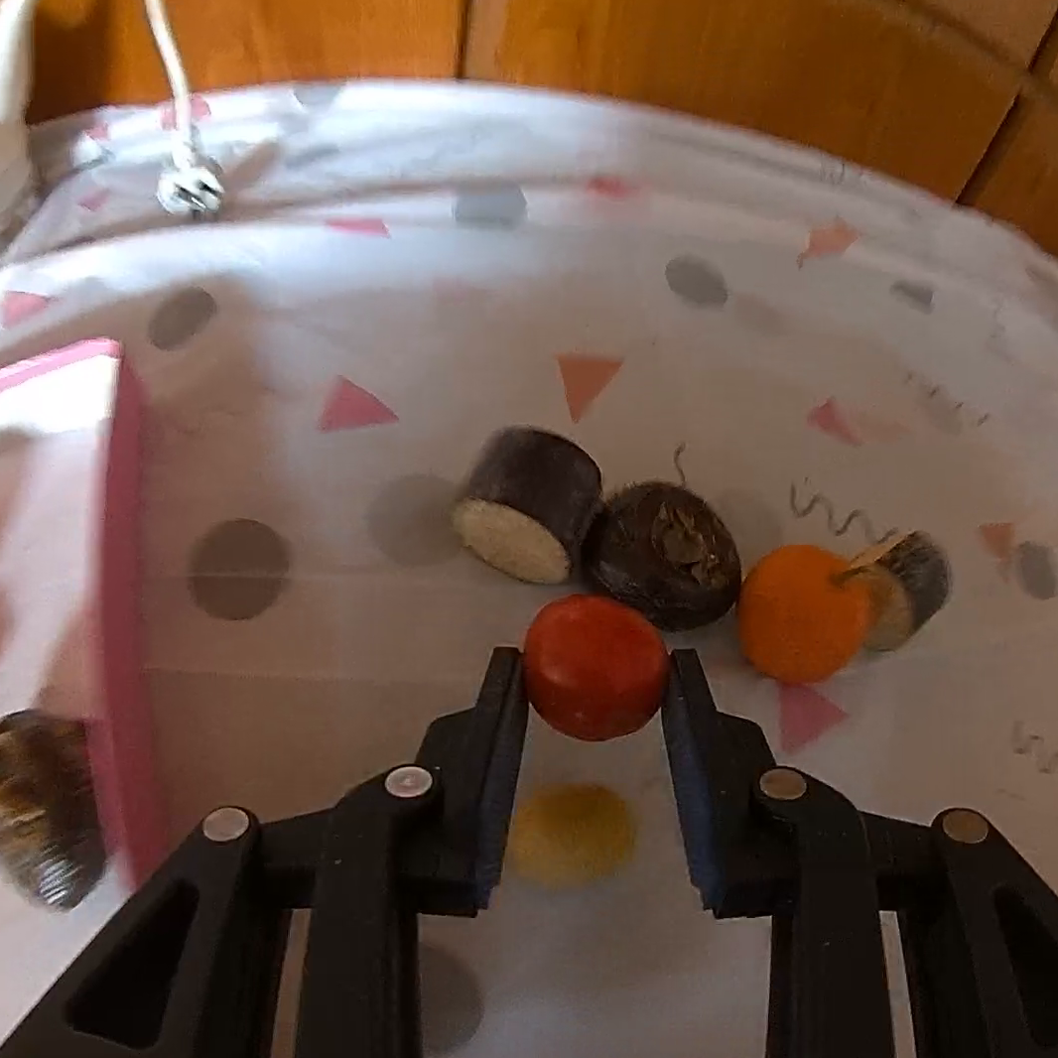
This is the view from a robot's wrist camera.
Prompt: Depth reading at the red tomato in centimetres? No need to be exact. Reply in plain English.
Response: 10 centimeters or so.

Prompt: To grasp the red tomato, what opening width is needed in centimetres? No need to be exact. Reply in plain English.
Response: 3 centimeters

Prompt: What's the spatial distance between the red tomato @ (595,679) and the tablecloth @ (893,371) in centimetres? No need to be exact. Reply in plain English.
Response: Estimated: 24 centimeters.

Prompt: If I drew a straight line from the pink tray @ (126,530) to the yellow fruit @ (574,834), how long would it be in centimetres? No need to be exact. Reply in plain English.
Response: About 14 centimeters.

